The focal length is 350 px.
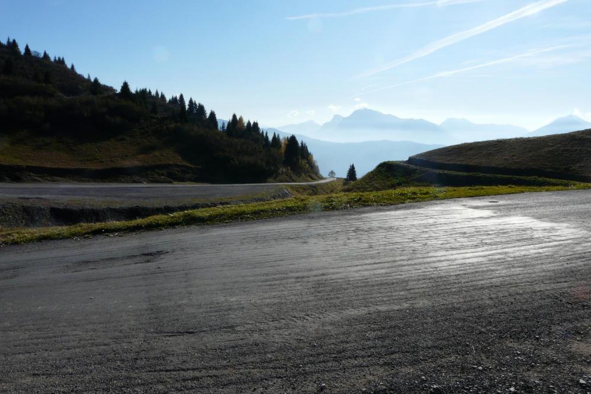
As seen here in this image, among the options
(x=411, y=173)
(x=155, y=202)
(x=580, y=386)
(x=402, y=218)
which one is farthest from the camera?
(x=411, y=173)

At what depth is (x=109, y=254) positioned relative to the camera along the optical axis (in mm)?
9680

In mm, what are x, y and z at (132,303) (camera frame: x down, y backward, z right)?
(1849, -6078, -2812)

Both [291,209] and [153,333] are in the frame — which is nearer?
[153,333]

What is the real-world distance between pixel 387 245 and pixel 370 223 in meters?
2.77

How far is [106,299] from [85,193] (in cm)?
2874

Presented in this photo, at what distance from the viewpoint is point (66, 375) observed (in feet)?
13.7

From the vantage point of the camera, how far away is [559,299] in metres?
5.23

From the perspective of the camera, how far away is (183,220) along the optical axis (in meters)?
13.9

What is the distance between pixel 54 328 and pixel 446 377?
218 inches

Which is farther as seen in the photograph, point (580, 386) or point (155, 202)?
point (155, 202)

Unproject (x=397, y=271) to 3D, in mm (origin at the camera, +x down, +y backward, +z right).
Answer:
(1431, -6766, 1956)

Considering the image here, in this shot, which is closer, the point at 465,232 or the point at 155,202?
the point at 465,232

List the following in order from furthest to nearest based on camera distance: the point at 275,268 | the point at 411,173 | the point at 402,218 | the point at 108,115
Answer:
the point at 108,115 > the point at 411,173 > the point at 402,218 > the point at 275,268

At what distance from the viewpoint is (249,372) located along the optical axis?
3982 millimetres

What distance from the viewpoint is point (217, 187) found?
42750 mm

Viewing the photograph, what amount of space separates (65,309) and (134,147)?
239 feet

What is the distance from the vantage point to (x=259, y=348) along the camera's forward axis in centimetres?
443

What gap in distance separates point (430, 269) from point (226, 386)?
4525mm

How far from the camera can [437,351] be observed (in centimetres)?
414

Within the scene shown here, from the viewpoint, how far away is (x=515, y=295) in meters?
5.46

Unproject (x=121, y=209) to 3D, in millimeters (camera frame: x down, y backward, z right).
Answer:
(802, -23219, -11487)

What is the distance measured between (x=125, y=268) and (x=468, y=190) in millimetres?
17118
